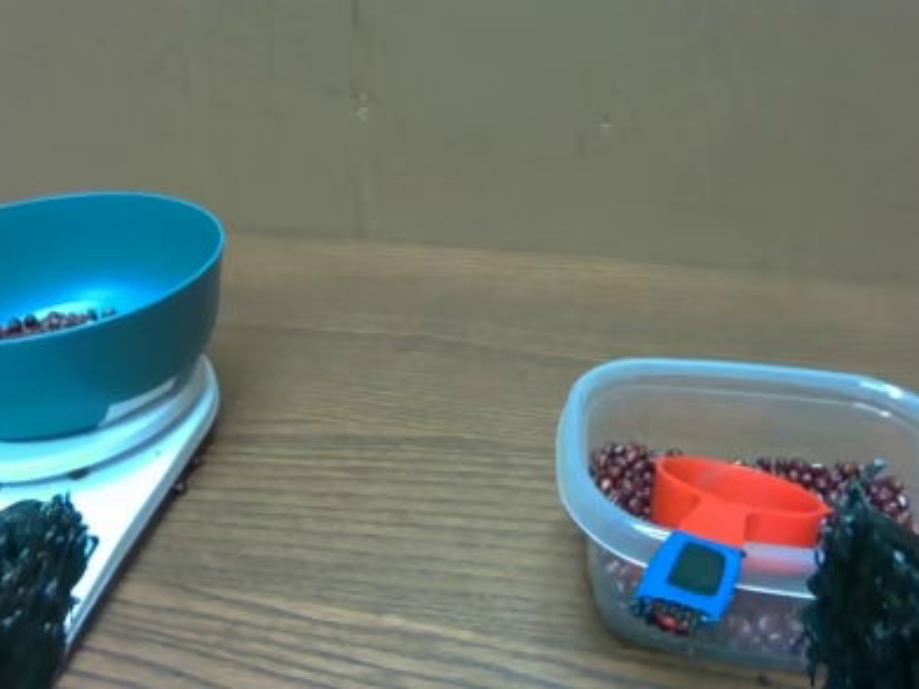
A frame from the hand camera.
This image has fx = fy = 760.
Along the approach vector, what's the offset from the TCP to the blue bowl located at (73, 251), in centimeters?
I'd say 33.2 centimeters.
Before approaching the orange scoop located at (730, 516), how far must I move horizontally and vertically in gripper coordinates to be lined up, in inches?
It's 3.6 inches to the right and 4.5 inches down.
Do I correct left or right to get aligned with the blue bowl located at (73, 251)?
That's left.
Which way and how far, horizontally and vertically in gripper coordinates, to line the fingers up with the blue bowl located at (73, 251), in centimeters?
In the gripper frame, pointing the fingers straight at the blue bowl located at (73, 251) calls for a shift of 22.5 centimeters to the left and 10.6 centimeters down.
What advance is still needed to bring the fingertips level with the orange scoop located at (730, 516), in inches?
Approximately 5.0 inches.
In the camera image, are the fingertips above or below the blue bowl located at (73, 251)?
The fingertips appear below the blue bowl located at (73, 251) in the camera image.
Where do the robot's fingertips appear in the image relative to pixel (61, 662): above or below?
The robot's fingertips appear above pixel (61, 662) in the image.
